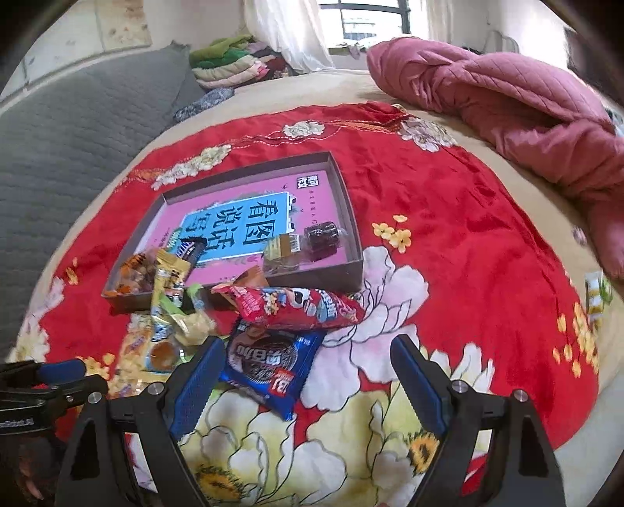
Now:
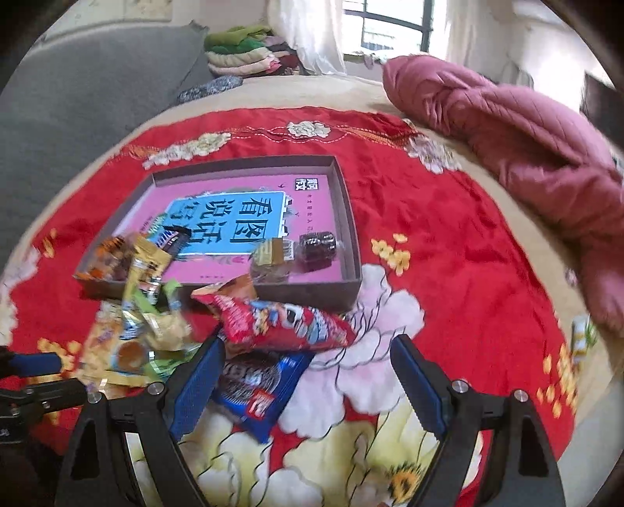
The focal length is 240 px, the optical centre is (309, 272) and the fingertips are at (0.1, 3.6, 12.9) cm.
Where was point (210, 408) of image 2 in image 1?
[237, 392]
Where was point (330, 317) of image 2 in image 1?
[338, 297]
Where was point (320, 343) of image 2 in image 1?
[331, 320]
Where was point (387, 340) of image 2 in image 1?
[395, 314]
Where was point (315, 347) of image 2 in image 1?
[326, 325]
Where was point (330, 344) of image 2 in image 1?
[341, 322]
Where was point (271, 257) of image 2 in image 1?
[280, 251]
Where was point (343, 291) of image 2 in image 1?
[347, 273]
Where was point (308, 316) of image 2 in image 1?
[315, 296]
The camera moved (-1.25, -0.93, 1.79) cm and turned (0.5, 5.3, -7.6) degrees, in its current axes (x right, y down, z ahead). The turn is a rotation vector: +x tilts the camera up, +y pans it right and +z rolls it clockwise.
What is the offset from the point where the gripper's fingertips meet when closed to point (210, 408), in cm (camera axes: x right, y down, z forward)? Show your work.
Same point in image 1: (237, 392)
Lens distortion: too large to triangulate
Depth by eye ~ 13.7 cm
Right of the camera ~ -6.9 cm
Down from the camera ~ 9.4 cm
From the fingertips = (right, down, depth) - fingertips = (-6.9, 9.4, 13.7) - (0.1, 3.6, 12.9) = (-7.0, 5.8, 0.8) cm
If I closed now, would that point be between the fingertips? no
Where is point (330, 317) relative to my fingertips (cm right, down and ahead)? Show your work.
Same point in image 1: (338, 297)
Lens distortion: small
Corrected for the turn = (338, 297) rotated by (-0.5, -5.3, 7.6) degrees = (312, 301)
Disparity in x = 312 - 330 = -18 px
Pixels from centre = 312 - 309 = 3 px
Depth = (focal length * move right - pixels from centre * move ahead) / disparity = (240 * (-1.25) - 3 * 1.79) / (-18) = (-300 - 5.37) / (-18) = -305.37 / (-18) = 17.0 cm
Right of the camera = (x - centre x) * depth / focal length = (330 - 309) * 17.0 / 240 = 1.5 cm
Down from the camera = (y - centre y) * depth / focal length = (317 - 272) * 17.0 / 240 = 3.2 cm
From the fingertips = (right, down, depth) - fingertips = (1.5, 3.2, 17.0) - (0.1, 3.6, 12.9) = (1.4, -0.4, 4.1) cm
If I closed now, would that point be between the fingertips? no
